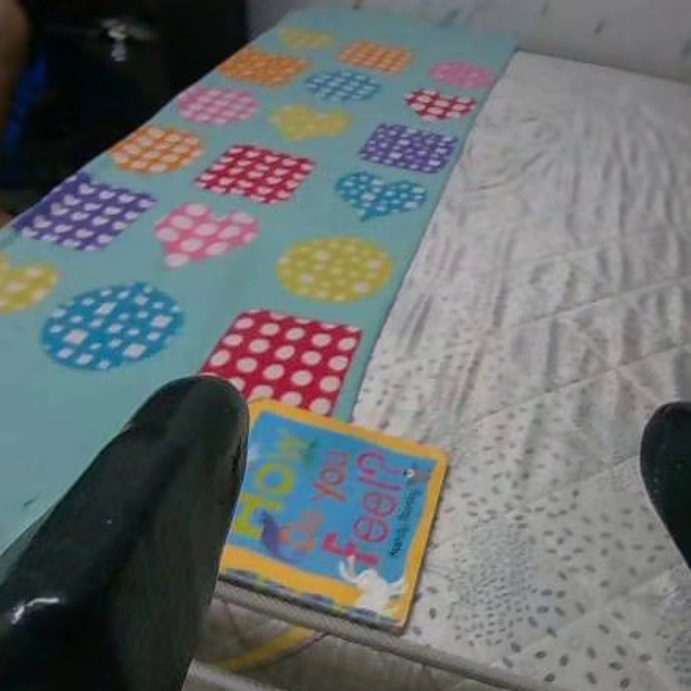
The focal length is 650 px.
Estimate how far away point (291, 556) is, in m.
0.477
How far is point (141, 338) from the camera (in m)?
0.638
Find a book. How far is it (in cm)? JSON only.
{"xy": [336, 500], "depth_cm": 51.7}
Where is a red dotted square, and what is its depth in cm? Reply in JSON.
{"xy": [278, 355], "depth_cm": 63.7}
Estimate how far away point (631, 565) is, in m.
0.506
